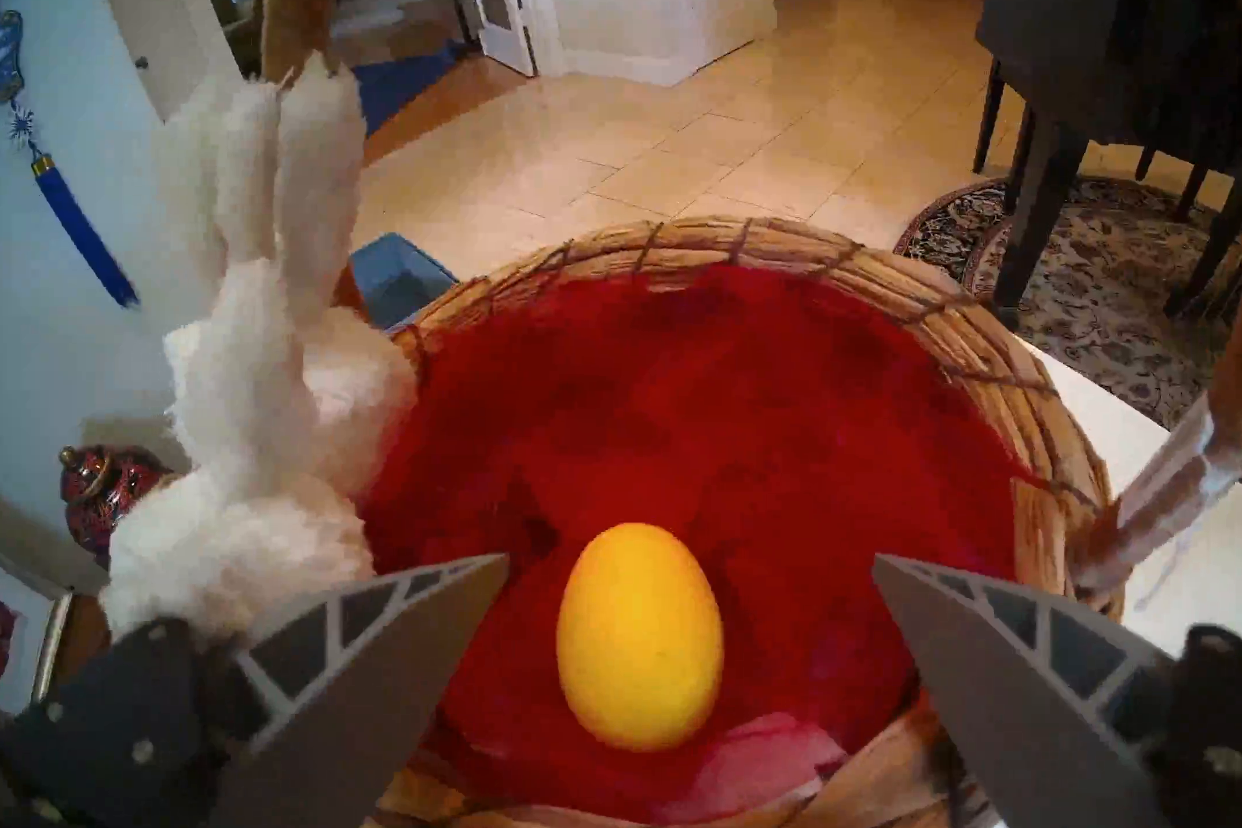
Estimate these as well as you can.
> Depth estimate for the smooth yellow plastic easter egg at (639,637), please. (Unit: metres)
The depth is 0.119 metres.
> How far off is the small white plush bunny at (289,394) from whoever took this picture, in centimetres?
It's about 10.6 centimetres away.
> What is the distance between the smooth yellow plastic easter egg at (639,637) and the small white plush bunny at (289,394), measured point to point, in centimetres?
I'd say 8.8 centimetres.
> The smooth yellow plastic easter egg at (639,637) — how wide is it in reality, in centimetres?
3.8 centimetres, roughly.
